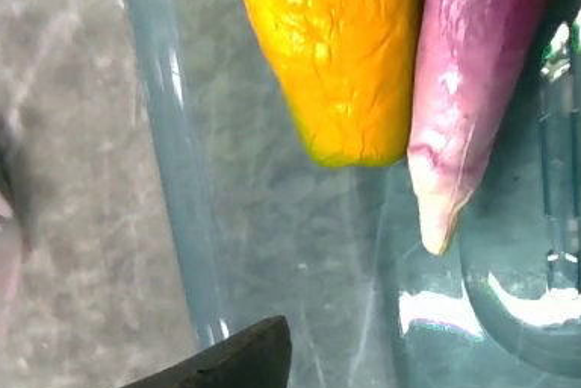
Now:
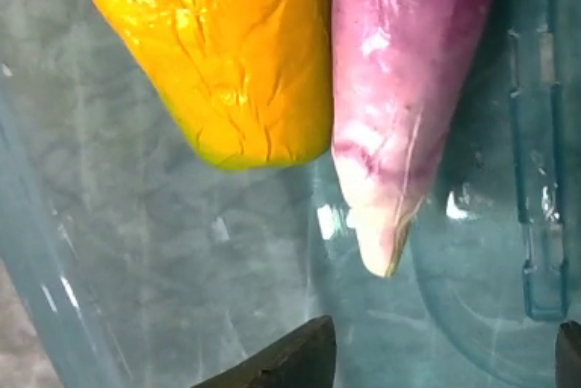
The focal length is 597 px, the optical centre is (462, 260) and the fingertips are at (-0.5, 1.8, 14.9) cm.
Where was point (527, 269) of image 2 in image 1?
[550, 256]
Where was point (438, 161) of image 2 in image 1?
[485, 165]
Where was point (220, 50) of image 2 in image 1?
[340, 73]
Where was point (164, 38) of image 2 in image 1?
[305, 63]
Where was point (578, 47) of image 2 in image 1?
out of view
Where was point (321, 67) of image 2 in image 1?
[405, 93]
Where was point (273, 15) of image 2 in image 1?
[379, 50]
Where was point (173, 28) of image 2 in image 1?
[312, 55]
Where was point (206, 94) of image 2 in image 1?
[325, 105]
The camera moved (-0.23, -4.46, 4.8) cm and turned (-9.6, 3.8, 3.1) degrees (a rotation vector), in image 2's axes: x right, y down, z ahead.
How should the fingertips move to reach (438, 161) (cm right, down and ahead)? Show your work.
In image 1: (485, 165)
Lens distortion: small
Without the rotation = (485, 165) rotated by (9.6, -3.8, -3.1) degrees = (437, 59)
Parallax in y = 59 - 161 = -102 px
Pixels from centre = 59 - 260 = -201 px
Depth = (focal length * move down - pixels from centre * move ahead) / parallax = (597 * (-4.46) - (-201) * 4.8) / (-102) = (-2662.62 - (-964.8)) / (-102) = -1697.82 / (-102) = 16.6 cm
Right of the camera = (x - centre x) * depth / focal length = (438 - 462) * 16.6 / 597 = -0.7 cm
Down from the camera = (y - centre y) * depth / focal length = (161 - 260) * 16.6 / 597 = -2.8 cm
From the fingertips = (right, down, depth) - fingertips = (-0.7, -2.8, 16.6) - (-0.5, 1.8, 14.9) = (-0.2, -4.6, 1.7) cm
Would the fingertips close on that exact spot? no
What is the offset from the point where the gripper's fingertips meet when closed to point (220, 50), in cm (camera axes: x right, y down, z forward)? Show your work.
In image 1: (340, 73)
Lens distortion: small
Without the rotation = (340, 73) rotated by (9.6, -3.8, -3.1) degrees = (274, -40)
Parallax in y = -40 - 50 = -90 px
Pixels from centre = -40 - 260 = -300 px
Depth = (focal length * move down - pixels from centre * move ahead) / parallax = (597 * (-4.46) - (-300) * 4.8) / (-90) = (-2662.62 - (-1440)) / (-90) = -1222.62 / (-90) = 13.6 cm
Right of the camera = (x - centre x) * depth / focal length = (220 - 462) * 13.6 / 597 = -5.5 cm
Down from the camera = (y - centre y) * depth / focal length = (50 - 260) * 13.6 / 597 = -4.8 cm
From the fingertips = (right, down, depth) - fingertips = (-5.5, -4.8, 13.6) - (-0.5, 1.8, 14.9) = (-5.0, -6.6, -1.3) cm
Would the fingertips close on that exact spot? no
